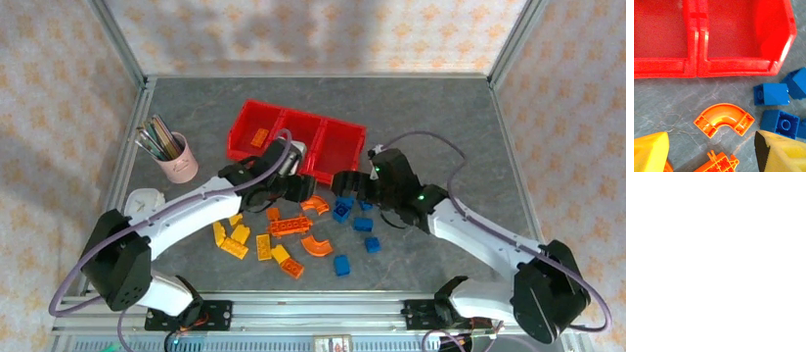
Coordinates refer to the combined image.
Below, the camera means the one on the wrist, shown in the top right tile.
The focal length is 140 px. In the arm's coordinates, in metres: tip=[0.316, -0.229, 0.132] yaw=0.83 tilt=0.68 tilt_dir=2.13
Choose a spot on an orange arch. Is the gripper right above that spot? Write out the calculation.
Orange arch: at (724, 119)
Where the gripper would land: (696, 126)
Error right in the picture ≈ 0.041 m
Error up in the picture ≈ 0.009 m
Picture right, in the arm's axes = (cos(yaw), sin(yaw)) = (cos(0.83), sin(0.83)) = (0.675, 0.738)
Picture up, in the arm's axes = (-sin(yaw), cos(yaw)) = (-0.738, 0.675)
Move = error right · picture right + error up · picture up = 0.041 · (0.675, 0.738) + 0.009 · (-0.738, 0.675) = (0.021, 0.036) m
Target = tip + move = (0.316, -0.229) + (0.021, 0.036) = (0.337, -0.193) m
Length of the move = √(0.021² + 0.036²) = 0.042 m
Lined up (within 0.02 m)? 0.042 ≥ 0.02, so no
